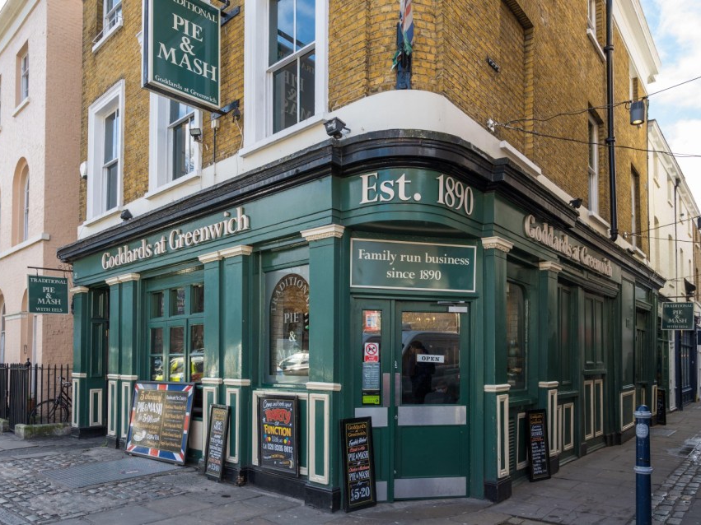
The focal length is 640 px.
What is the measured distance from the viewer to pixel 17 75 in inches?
682

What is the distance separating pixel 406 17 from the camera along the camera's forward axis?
6985 millimetres

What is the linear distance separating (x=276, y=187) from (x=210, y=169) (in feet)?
6.46

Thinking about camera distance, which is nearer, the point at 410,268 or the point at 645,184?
the point at 410,268

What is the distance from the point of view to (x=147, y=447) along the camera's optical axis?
9.83 m

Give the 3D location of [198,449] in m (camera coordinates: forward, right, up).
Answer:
(9.29, -2.22, -2.73)

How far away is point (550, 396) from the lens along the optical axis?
9.22 meters

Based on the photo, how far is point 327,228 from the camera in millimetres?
7100

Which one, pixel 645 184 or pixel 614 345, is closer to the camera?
pixel 614 345

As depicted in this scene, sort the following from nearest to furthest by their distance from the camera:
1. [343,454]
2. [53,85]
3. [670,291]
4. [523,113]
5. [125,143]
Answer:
[343,454]
[523,113]
[125,143]
[53,85]
[670,291]

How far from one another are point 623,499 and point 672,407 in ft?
45.7

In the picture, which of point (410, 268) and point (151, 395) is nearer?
point (410, 268)

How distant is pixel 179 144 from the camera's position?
10.6 meters

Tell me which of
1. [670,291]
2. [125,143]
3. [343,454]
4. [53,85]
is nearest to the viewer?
[343,454]

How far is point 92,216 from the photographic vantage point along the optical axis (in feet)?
41.9

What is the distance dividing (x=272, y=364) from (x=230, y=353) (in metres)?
0.61

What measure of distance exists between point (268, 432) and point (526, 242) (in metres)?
4.20

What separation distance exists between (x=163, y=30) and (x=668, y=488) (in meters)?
8.97

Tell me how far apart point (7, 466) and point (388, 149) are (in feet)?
24.1

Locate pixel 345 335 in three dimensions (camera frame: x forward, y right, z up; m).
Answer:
(7.11, -0.06, -0.81)

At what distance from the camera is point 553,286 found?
960 cm

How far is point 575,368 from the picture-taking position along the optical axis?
34.8 feet

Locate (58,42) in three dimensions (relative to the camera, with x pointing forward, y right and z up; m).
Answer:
(15.62, -7.16, 5.41)
